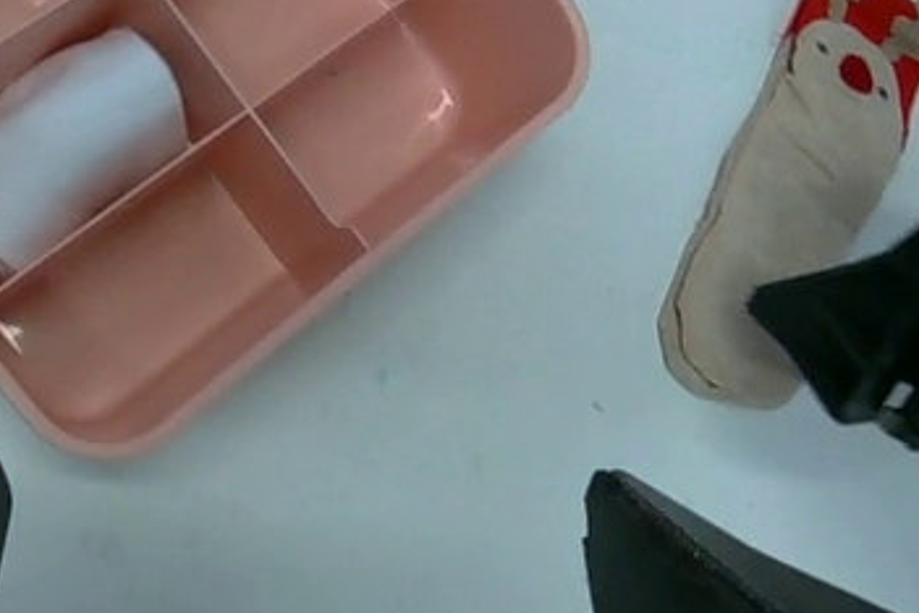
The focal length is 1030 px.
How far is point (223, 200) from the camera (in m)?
0.397
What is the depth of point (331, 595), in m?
0.406
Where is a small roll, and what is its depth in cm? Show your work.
Location: (95, 116)
Edges: (6, 92), (96, 214)
Size in pixels = √((96 - 6)² + (214 - 92)²) = 152 px
Physical size ≈ 4.9 cm
Depth = focal length × physical size / size in pixels = 1030 × 4.9 / 152 = 33.2 cm
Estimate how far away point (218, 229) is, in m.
0.396
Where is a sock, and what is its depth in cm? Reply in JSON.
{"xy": [812, 161], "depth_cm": 49.0}
